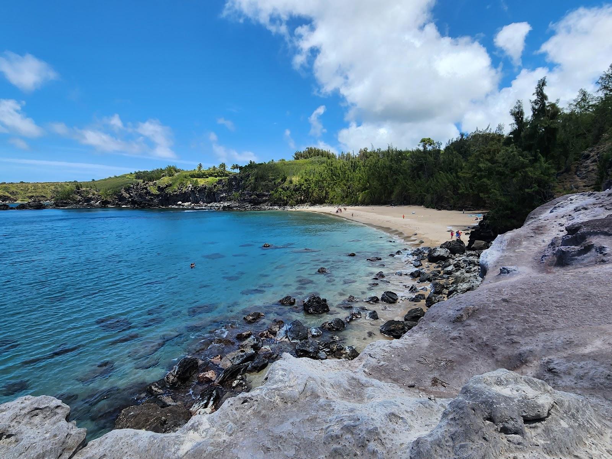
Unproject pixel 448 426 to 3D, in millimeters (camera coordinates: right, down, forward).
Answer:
(1761, 2439, 3465)

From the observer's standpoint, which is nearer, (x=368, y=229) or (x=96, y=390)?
(x=96, y=390)

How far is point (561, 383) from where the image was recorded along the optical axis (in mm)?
4875

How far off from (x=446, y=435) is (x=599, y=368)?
11.9ft

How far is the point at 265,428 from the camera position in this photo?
4434mm

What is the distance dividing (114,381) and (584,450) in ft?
41.1

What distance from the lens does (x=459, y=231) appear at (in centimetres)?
3127

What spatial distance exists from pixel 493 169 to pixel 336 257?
19278 mm

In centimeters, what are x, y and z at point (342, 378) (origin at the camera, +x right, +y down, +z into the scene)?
(77, 319, 598)

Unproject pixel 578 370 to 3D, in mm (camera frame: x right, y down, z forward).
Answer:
(4811, 2498, 4941)

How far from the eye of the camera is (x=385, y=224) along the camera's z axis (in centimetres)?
4656

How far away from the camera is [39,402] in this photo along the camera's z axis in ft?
18.3

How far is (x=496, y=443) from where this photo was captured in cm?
320

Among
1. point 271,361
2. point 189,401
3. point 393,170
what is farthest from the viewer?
point 393,170

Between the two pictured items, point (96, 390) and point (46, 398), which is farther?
point (96, 390)

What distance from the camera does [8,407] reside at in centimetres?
535

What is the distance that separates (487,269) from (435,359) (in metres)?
7.22

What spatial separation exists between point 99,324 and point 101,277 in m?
9.85

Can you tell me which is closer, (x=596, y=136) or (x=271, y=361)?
(x=271, y=361)

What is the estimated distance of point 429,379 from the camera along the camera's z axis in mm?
6133

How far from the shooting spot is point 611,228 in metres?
10.1

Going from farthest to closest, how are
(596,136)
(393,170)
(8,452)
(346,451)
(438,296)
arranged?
(393,170) > (596,136) > (438,296) > (8,452) > (346,451)

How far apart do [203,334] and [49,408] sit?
7.84 metres
